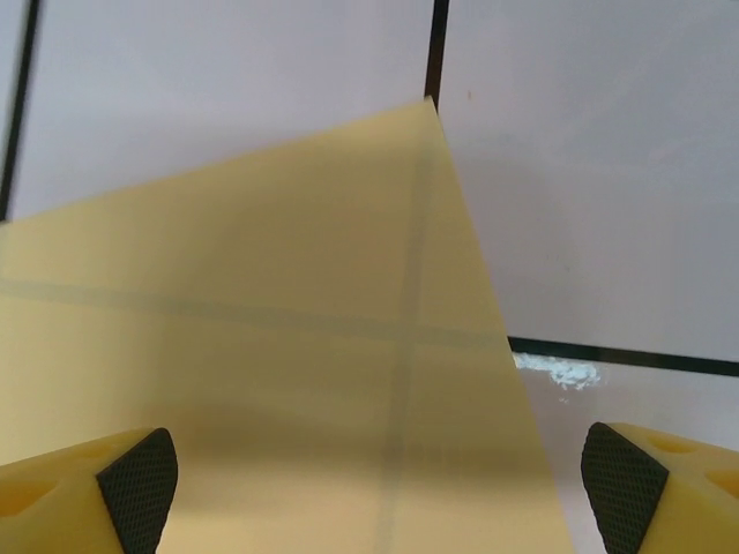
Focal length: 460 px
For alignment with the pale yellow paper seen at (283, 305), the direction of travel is left.
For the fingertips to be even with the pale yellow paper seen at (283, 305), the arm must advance 29 millimeters.
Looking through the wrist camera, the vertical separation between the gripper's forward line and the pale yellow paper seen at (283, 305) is 17 millimeters up.
